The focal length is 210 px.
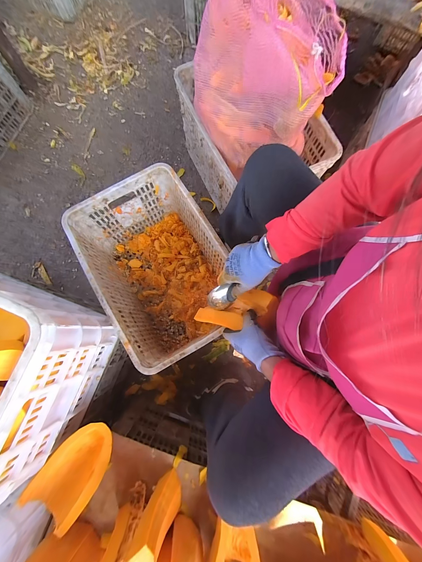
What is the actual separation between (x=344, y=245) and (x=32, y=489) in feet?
2.597

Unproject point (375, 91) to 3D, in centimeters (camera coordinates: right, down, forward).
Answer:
(77.5, -89.5, 106.2)

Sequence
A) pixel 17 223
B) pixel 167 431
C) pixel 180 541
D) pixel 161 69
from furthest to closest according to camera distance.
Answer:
pixel 161 69, pixel 17 223, pixel 167 431, pixel 180 541

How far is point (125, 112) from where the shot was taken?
1.019 metres

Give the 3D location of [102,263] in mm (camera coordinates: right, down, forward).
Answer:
(-359, -56, 698)

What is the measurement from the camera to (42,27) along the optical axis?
3.517ft

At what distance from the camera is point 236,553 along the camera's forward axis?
0.433 metres

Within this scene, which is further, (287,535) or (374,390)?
(287,535)

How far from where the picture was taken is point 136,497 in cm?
46.9

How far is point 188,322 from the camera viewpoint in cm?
78.3

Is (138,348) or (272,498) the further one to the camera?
(138,348)

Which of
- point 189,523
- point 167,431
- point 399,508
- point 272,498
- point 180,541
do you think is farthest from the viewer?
point 167,431

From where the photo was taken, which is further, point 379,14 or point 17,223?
point 17,223

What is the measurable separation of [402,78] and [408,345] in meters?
0.876

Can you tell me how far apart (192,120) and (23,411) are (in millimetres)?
880

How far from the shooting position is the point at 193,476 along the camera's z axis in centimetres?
48.7

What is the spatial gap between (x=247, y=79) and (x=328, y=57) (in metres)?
0.183

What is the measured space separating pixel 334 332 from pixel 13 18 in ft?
6.335

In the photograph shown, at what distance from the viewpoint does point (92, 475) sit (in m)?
0.437

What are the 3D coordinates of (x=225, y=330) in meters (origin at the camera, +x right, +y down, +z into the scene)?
(0.034, 0.120, 0.512)

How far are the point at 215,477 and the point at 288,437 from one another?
5.60 inches

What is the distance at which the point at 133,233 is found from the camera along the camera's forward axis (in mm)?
868

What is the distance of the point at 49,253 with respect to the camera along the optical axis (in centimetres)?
88.4
